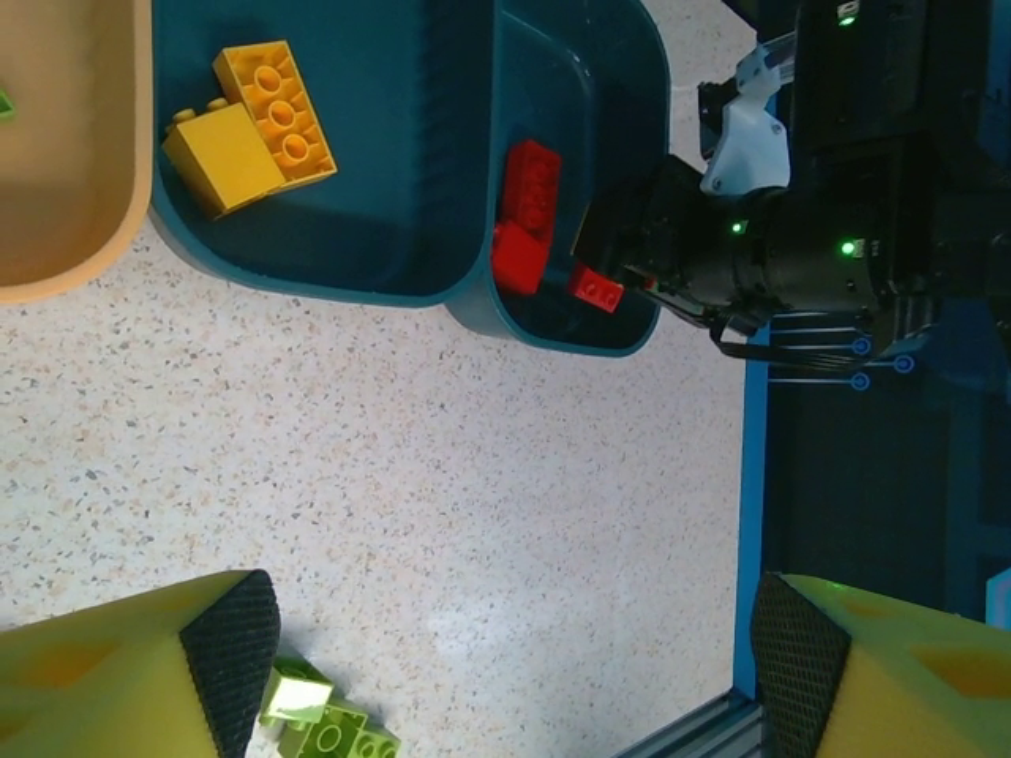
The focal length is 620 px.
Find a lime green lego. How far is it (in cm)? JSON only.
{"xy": [296, 695], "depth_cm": 29.5}
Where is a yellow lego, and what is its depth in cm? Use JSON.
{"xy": [258, 75], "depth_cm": 28.8}
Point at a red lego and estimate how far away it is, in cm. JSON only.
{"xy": [585, 288], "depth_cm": 40.5}
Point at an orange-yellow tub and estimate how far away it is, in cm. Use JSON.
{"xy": [75, 56], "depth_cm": 25.3}
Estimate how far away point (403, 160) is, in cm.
36.0
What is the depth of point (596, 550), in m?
0.490
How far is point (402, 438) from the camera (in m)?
0.370
